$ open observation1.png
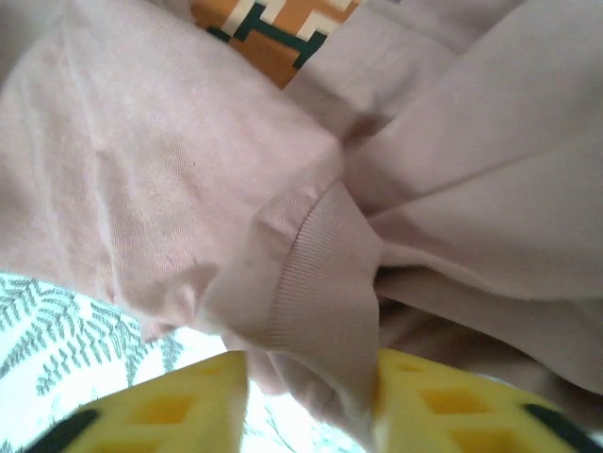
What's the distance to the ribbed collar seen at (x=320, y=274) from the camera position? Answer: 87 mm
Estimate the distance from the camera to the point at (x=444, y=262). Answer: 108 mm
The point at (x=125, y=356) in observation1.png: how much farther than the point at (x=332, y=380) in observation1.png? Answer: 85 mm
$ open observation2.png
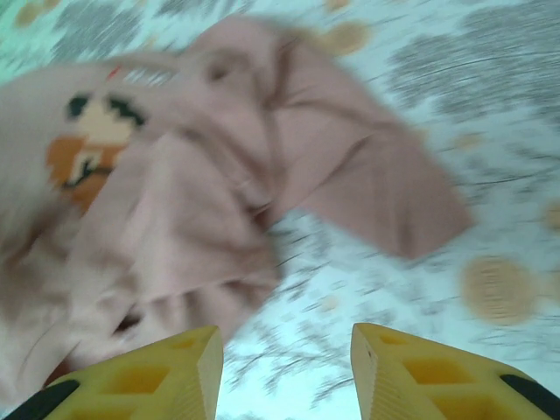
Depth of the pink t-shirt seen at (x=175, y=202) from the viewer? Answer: 202 mm
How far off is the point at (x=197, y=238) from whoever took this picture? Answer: 200 mm
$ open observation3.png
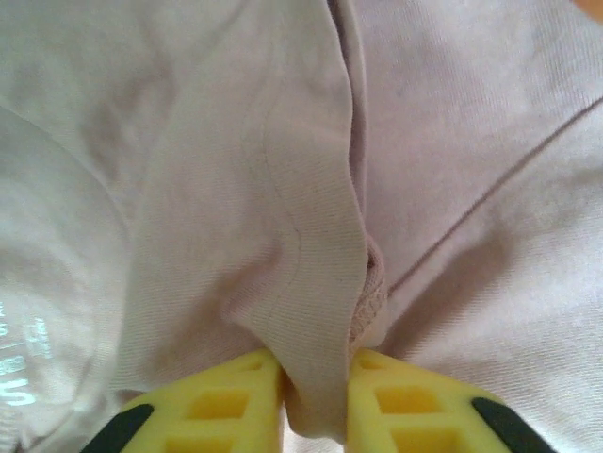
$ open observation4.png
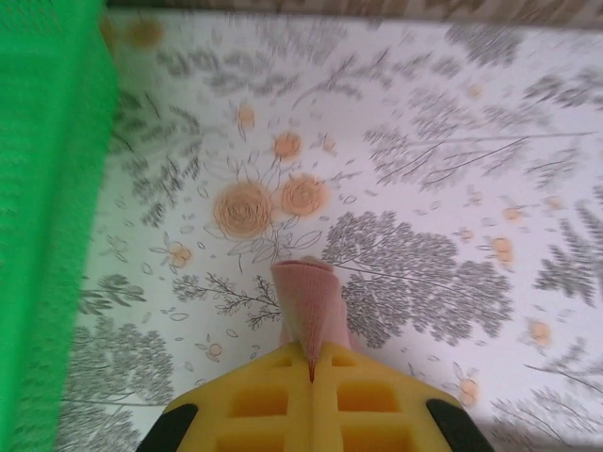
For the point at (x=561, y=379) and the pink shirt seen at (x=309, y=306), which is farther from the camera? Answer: the point at (x=561, y=379)
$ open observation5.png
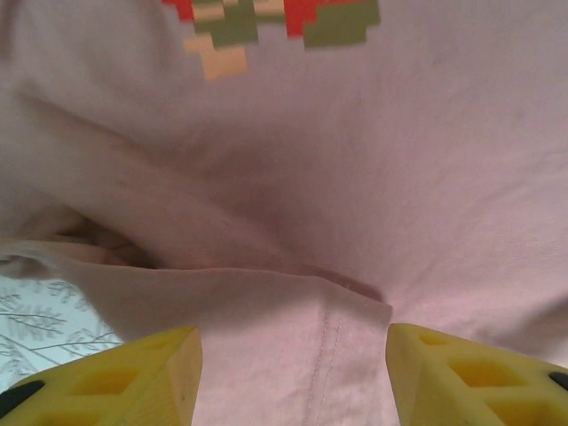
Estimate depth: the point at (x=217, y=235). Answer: 163 mm
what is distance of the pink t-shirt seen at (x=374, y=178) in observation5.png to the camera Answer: 157 mm
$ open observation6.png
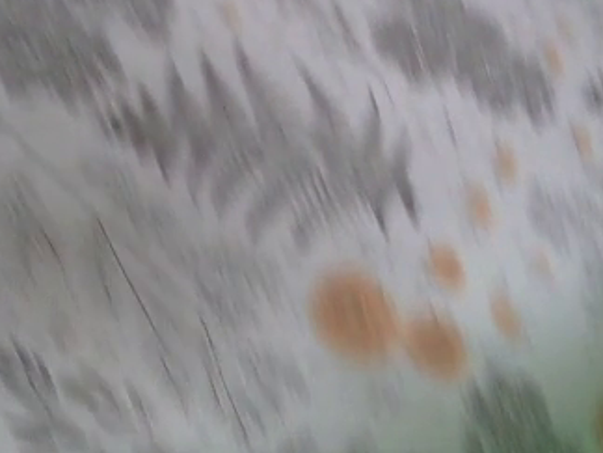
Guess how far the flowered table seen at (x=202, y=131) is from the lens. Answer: 324 mm
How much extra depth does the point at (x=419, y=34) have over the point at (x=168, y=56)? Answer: 73 mm
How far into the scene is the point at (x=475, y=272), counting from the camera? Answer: 354 mm
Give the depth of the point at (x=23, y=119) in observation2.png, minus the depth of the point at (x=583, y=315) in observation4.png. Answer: 97 mm
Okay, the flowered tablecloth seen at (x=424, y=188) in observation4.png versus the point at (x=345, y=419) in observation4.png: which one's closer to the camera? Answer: the point at (x=345, y=419) in observation4.png
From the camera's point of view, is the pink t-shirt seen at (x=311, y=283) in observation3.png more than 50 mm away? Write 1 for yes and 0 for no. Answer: 1
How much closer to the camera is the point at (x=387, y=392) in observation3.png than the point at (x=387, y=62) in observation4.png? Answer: 206 mm
